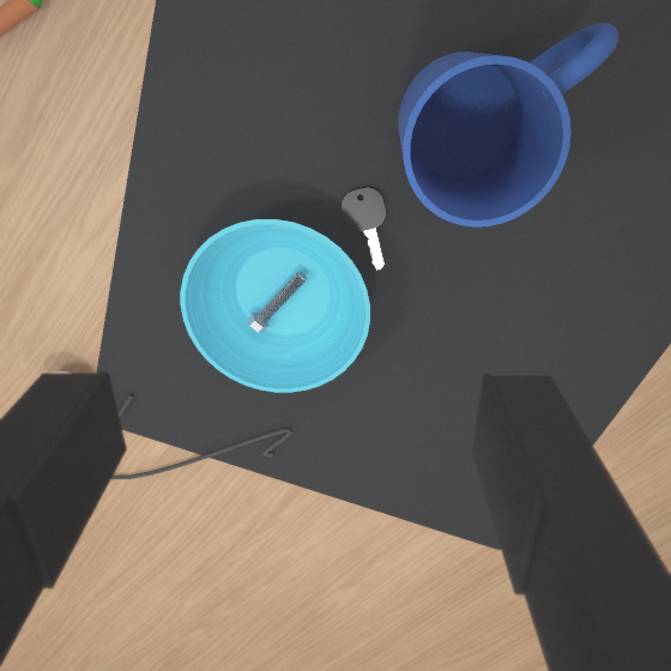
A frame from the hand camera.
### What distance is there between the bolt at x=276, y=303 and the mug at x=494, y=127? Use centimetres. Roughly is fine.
17 centimetres

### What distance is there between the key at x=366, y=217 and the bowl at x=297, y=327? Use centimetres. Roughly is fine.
9 centimetres

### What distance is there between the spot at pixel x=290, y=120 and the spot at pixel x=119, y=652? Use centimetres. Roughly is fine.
57 centimetres

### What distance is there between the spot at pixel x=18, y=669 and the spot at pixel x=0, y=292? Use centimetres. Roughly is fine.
48 centimetres

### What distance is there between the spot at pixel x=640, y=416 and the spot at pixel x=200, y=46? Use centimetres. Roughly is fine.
38 centimetres

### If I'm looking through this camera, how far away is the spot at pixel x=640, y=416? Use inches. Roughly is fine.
16 inches

